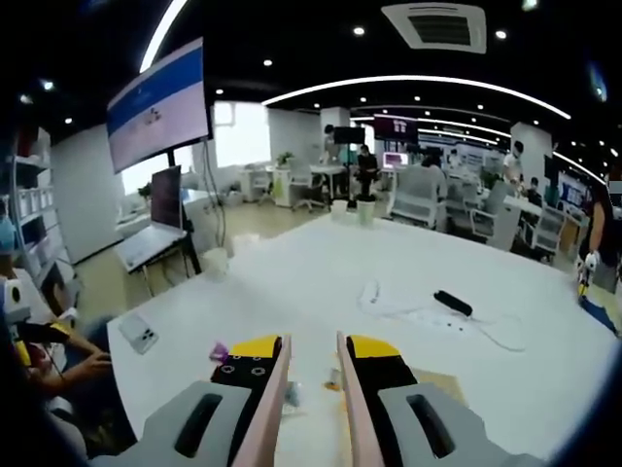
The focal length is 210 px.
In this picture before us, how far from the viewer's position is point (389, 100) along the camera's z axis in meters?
4.432

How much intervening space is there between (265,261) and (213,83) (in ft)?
13.032

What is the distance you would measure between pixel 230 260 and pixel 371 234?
559mm

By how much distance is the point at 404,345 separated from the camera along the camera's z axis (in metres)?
0.339

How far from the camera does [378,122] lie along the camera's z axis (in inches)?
88.70

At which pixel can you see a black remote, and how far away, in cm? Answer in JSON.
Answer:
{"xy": [453, 302], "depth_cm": 41.5}

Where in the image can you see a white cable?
(392, 312)

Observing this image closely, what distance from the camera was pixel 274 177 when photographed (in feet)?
12.957

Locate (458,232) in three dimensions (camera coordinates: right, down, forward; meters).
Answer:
(1.483, -0.090, 1.750)

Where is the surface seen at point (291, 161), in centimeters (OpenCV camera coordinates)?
(-43.3, -148.2, 361.4)

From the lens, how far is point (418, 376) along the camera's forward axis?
249mm

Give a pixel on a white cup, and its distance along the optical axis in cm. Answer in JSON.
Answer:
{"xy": [216, 261], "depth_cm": 53.5}

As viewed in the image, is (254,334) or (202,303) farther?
(202,303)

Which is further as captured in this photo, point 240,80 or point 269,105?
point 269,105

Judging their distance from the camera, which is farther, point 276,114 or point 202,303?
point 276,114

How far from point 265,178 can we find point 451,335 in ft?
14.728

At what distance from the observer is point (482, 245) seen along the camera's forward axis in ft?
2.299

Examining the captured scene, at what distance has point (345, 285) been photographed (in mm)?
535

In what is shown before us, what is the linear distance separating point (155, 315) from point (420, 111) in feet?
21.307

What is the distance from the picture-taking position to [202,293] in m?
0.507

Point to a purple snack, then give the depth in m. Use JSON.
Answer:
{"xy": [220, 351], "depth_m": 0.320}
